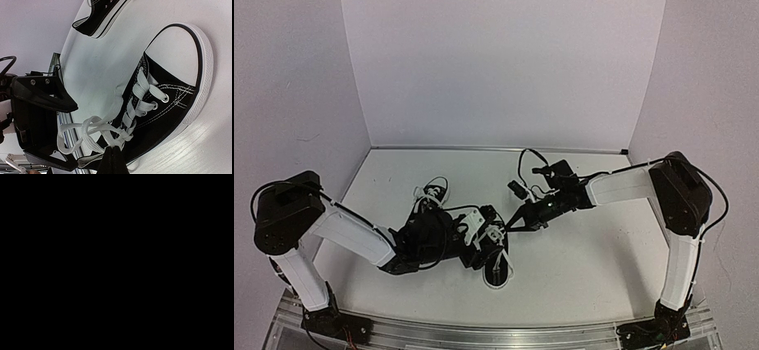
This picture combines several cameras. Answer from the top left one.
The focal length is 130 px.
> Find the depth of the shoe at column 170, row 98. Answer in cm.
I'd say 10.7 centimeters.
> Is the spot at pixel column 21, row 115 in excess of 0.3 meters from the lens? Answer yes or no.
No.
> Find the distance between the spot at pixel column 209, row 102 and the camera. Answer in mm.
It's about 103 millimeters away.
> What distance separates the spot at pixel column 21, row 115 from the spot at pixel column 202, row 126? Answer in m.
That's roughly 0.212 meters.
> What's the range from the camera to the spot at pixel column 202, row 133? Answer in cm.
Depth: 10.3 centimeters.
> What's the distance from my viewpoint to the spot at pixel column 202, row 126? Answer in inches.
4.1 inches.
